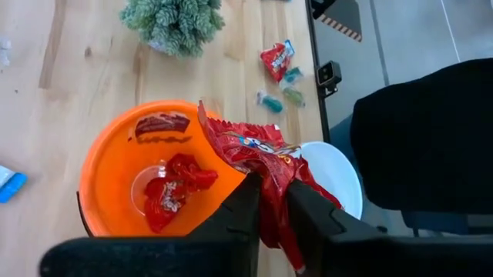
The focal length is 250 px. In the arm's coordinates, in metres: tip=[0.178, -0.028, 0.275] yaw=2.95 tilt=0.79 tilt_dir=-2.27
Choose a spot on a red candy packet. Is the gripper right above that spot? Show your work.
Red candy packet: at (250, 146)
Spot straight below the gripper: (169, 211)
Gap right in the image ≈ -0.008 m (measured in the arm's xy plane; from this camera angle, the point appears right of the landing spot)
Gap up in the image ≈ 0.018 m
Image right, in the arm's axes = (cos(yaw), sin(yaw)) = (cos(2.95), sin(2.95)) = (-0.982, 0.190)
Image up, in the arm's axes = (-sin(yaw), cos(yaw)) = (-0.190, -0.982)
Move = gap right × image right + gap up × image up = -0.008 × (-0.982, 0.190) + 0.018 × (-0.190, -0.982) = (0.004, -0.019) m
New position = tip + move = (0.178, -0.028) + (0.004, -0.019) = (0.182, -0.047) m
Distance to move = √(0.004² + (-0.019)²) = 0.019 m
Lined up (within 0.02 m)? 0.019 < 0.02, so yes
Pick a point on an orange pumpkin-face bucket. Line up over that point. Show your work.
Orange pumpkin-face bucket: at (155, 131)
Spot straight below the gripper: (169, 211)
Gap right in the image ≈ -0.035 m
Gap up in the image ≈ 0.088 m
Image right, in the arm's axes = (cos(yaw), sin(yaw)) = (cos(2.95), sin(2.95)) = (-0.982, 0.190)
Image up, in the arm's axes = (-sin(yaw), cos(yaw)) = (-0.190, -0.982)
Move = gap right × image right + gap up × image up = -0.035 × (-0.982, 0.190) + 0.088 × (-0.190, -0.982) = (0.018, -0.093) m
New position = tip + move = (0.178, -0.028) + (0.018, -0.093) = (0.196, -0.121) m
Distance to move = √(0.018² + (-0.093)²) = 0.095 m
Lined up before the move (within 0.02 m)? 0.095 ≥ 0.02, so no
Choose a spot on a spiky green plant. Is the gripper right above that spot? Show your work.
Spiky green plant: at (177, 24)
Spot straight below the gripper: (169, 211)
Gap right in the image ≈ -0.026 m (measured in the arm's xy plane; from this camera angle, the point appears right of the landing spot)
Gap up in the image ≈ 0.236 m
Image right, in the arm's axes = (cos(yaw), sin(yaw)) = (cos(2.95), sin(2.95)) = (-0.982, 0.190)
Image up, in the arm's axes = (-sin(yaw), cos(yaw)) = (-0.190, -0.982)
Move = gap right × image right + gap up × image up = -0.026 × (-0.982, 0.190) + 0.236 × (-0.190, -0.982) = (-0.019, -0.237) m
New position = tip + move = (0.178, -0.028) + (-0.019, -0.237) = (0.159, -0.265) m
Distance to move = √((-0.019)² + (-0.237)²) = 0.238 m
Lined up (within 0.02 m)? 0.238 ≥ 0.02, so no
